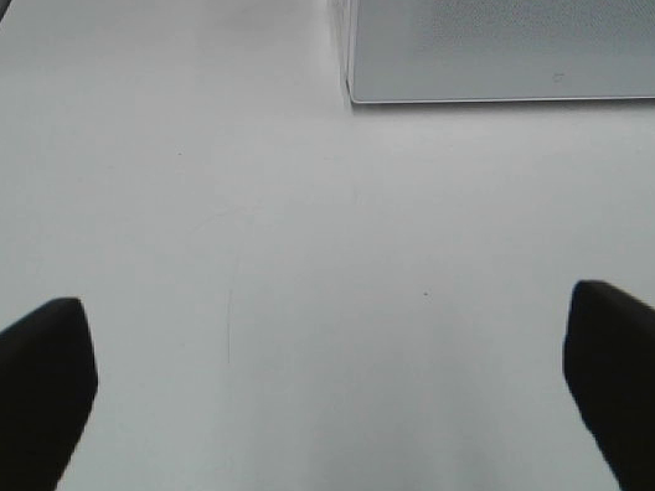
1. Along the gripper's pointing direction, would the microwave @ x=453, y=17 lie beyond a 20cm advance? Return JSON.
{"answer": true}
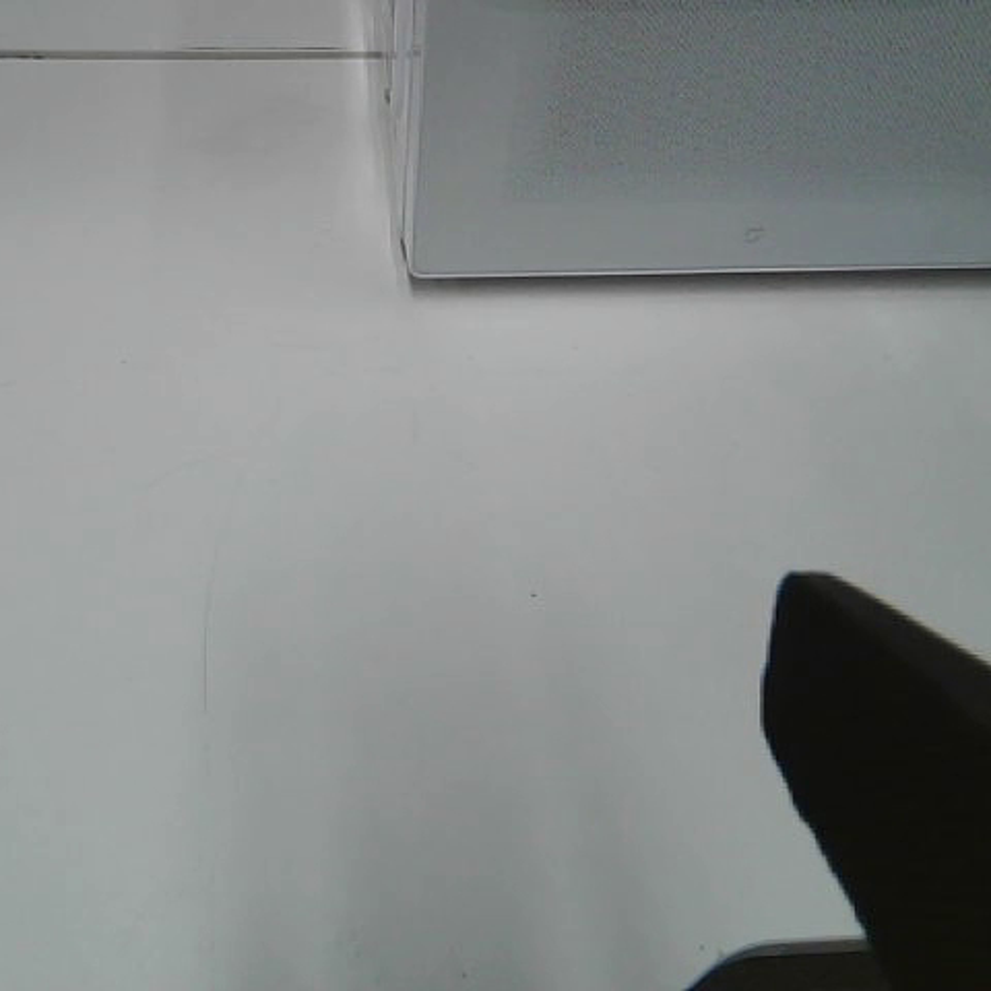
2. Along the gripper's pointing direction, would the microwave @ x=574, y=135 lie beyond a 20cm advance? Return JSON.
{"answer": true}
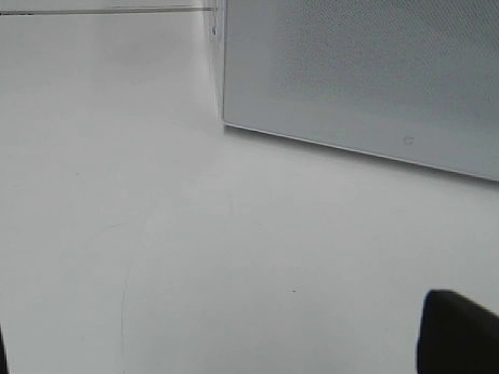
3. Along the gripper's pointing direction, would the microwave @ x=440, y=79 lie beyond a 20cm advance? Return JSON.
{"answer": true}
